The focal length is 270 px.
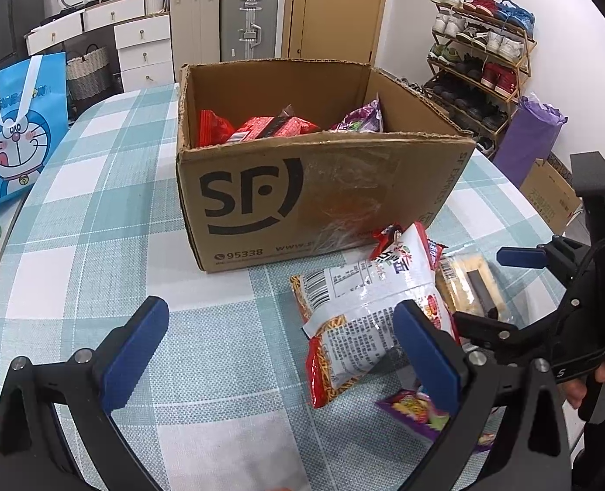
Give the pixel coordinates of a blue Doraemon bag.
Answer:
[13, 132]

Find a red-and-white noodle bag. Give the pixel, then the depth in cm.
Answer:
[358, 310], 14.6 cm

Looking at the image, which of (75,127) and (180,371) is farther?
(75,127)

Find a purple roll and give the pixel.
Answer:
(528, 140)

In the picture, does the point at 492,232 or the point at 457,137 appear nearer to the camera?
the point at 457,137

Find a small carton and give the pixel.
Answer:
(550, 197)

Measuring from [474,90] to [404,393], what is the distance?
217.0 centimetres

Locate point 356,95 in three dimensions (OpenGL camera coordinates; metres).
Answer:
(0.075, 0.195, -0.311)

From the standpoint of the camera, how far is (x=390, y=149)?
16.2 cm

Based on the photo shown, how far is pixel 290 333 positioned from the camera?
0.20 m

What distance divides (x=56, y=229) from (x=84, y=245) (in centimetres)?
6.4

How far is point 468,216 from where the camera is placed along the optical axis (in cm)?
31.5

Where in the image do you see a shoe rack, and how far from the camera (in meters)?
[480, 62], 1.247 meters

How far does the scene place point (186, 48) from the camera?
4.713 ft

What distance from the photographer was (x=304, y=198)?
175mm

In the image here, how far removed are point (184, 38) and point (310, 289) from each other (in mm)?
2105

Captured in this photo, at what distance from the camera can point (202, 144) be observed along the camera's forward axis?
20.4cm

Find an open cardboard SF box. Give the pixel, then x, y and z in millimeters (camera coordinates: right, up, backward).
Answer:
[288, 193], at (-9, 33, -167)

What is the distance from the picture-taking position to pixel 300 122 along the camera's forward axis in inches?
8.47

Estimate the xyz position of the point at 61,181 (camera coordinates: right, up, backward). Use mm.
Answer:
(-350, 86, -265)

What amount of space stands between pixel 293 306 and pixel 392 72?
2.87 metres

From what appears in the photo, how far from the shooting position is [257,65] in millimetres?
245

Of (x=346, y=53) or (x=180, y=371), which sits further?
(x=346, y=53)
